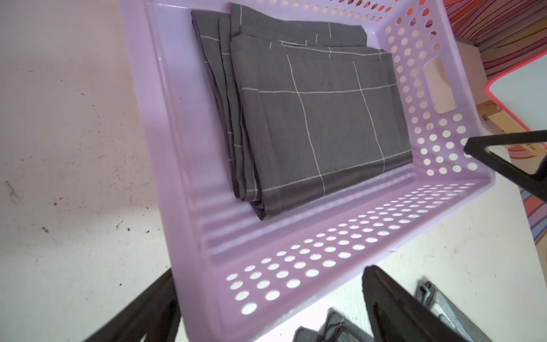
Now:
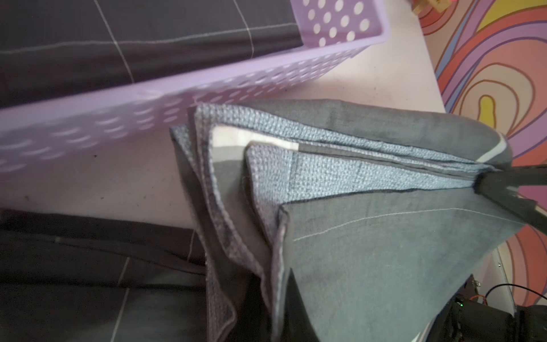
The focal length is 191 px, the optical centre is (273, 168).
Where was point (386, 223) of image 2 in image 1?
out of view
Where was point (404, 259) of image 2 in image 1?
out of view
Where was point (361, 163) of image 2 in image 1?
out of view
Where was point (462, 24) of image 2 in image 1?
out of view
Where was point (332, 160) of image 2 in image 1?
out of view
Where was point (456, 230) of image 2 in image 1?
out of view
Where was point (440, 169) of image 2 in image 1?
out of view
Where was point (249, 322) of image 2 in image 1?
on the gripper
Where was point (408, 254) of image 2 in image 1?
out of view
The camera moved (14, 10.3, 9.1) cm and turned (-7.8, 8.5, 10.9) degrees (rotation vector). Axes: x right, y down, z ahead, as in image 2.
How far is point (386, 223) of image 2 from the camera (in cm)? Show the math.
In image 1: out of view, so can't triangulate
Depth ≈ 14.7 cm
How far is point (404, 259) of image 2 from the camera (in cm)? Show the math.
In image 1: out of view, so can't triangulate
Depth ≈ 15.8 cm
